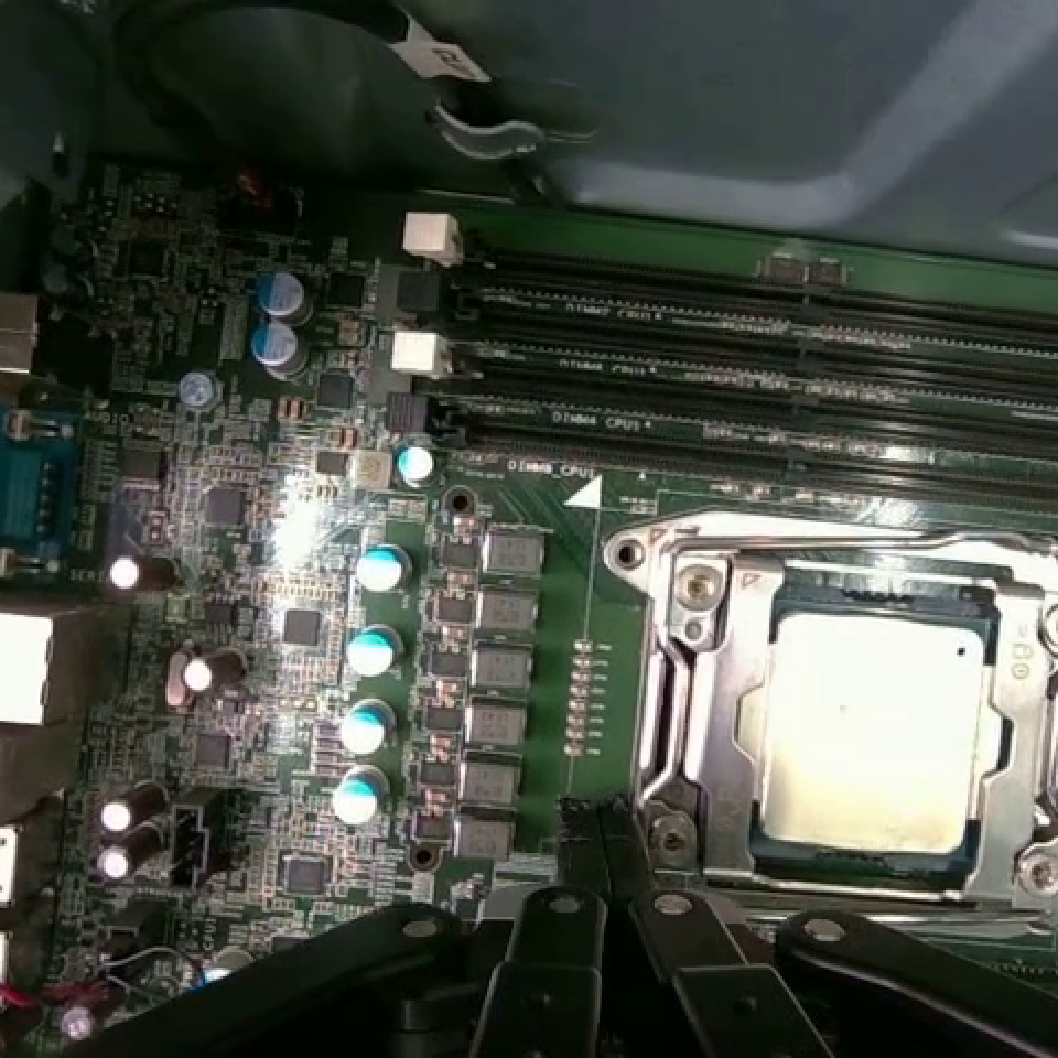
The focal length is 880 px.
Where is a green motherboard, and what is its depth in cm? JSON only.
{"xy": [208, 508], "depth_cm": 16.3}
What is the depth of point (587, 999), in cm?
8.6
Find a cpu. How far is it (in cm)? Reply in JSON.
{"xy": [878, 730], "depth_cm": 16.0}
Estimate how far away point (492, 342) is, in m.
0.163
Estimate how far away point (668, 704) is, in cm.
16.2
